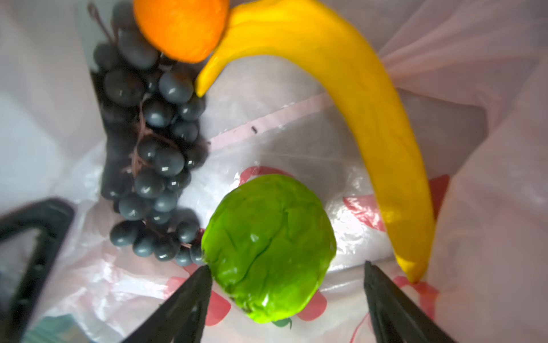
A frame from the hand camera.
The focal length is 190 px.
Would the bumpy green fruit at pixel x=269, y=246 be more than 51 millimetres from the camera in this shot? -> Yes.
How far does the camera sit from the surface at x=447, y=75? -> Approximately 103 millimetres.
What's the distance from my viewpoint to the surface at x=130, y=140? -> Around 133 millimetres.
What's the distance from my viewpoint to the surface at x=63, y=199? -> Close to 115 millimetres.
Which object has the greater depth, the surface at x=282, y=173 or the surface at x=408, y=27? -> The surface at x=282, y=173, by depth.
